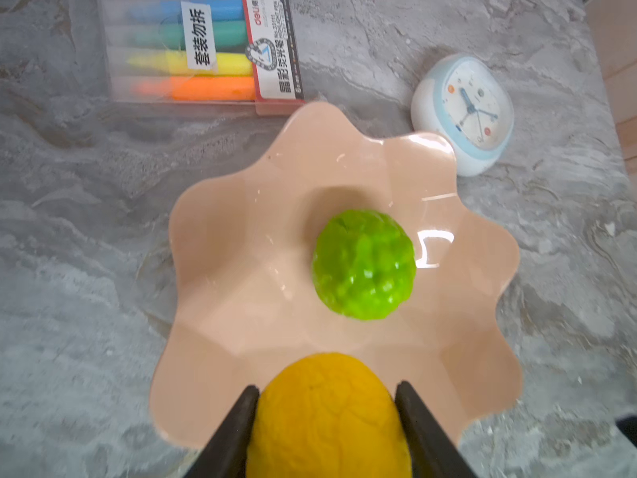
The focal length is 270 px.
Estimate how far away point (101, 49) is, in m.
0.194
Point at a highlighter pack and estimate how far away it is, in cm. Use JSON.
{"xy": [200, 54], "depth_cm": 19.7}
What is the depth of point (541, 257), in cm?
31.2
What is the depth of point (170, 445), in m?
0.185
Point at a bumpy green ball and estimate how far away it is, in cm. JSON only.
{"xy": [363, 265], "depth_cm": 16.4}
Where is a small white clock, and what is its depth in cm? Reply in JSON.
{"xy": [464, 112], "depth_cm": 25.8}
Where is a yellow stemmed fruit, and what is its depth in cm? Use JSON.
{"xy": [324, 417], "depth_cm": 7.2}
